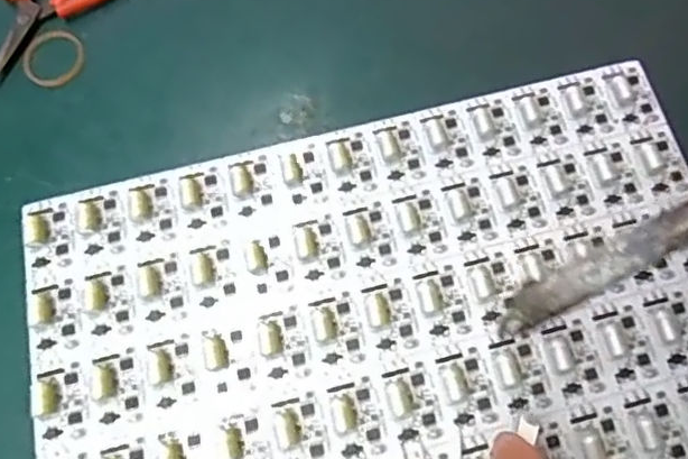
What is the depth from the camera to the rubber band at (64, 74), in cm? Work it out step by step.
Edge pixels: (21, 59), (85, 59)
Actual size across the line of sight: about 3.1 cm
Size in the image = 85 - 21 = 64 px
Focal length: about 670 px
Distance from the camera = focal length * actual size / size in the image = 670 * 3.1 / 64 = 32.5 cm
